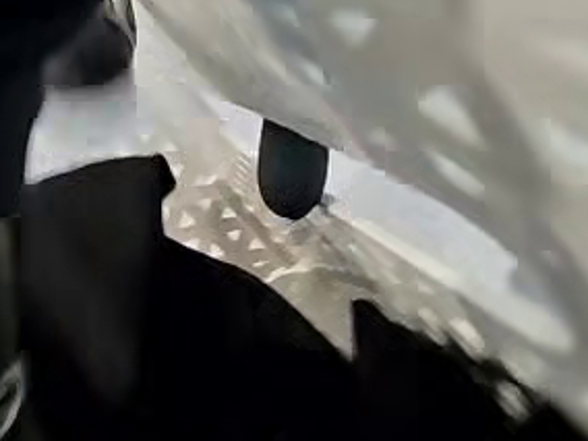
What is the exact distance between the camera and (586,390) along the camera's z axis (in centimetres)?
6.8

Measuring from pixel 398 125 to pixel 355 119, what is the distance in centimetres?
1.6

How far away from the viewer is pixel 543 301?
80 mm

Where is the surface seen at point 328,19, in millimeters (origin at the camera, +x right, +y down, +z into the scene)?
(5, -29, 92)

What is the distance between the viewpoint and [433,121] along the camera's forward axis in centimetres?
7.6

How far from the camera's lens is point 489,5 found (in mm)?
74

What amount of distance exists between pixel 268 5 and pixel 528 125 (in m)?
0.045

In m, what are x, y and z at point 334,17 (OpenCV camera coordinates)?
(0.006, -0.029, 0.091)

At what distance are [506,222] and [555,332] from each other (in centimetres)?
1.4

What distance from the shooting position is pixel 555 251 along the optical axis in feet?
0.212

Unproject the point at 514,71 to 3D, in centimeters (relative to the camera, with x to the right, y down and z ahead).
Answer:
(2.5, -1.7, 7.4)

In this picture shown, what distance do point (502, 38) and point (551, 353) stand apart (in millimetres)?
36

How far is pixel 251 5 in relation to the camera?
3.88 inches

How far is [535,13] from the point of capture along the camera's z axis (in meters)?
0.070

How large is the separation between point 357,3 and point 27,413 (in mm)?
71

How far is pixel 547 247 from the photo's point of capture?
0.065m

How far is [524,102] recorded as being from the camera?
7.3cm
